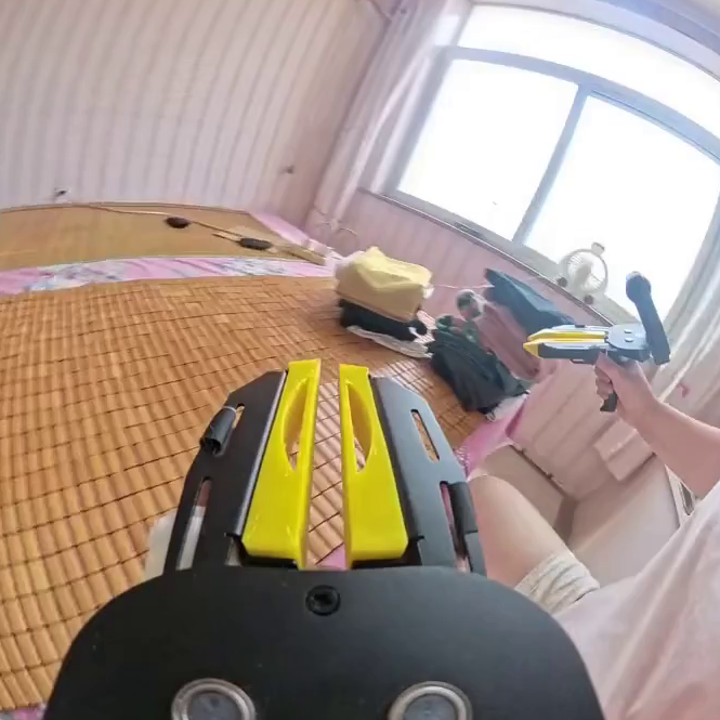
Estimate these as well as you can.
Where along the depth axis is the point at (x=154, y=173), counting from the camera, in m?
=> About 1.329 m
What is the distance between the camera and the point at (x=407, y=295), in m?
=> About 0.940 m
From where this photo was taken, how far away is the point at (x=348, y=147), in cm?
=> About 203.5 cm
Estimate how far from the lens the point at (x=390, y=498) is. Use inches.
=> About 2.8 in
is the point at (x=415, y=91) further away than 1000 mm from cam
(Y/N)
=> Y
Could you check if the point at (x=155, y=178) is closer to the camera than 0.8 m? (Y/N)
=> N
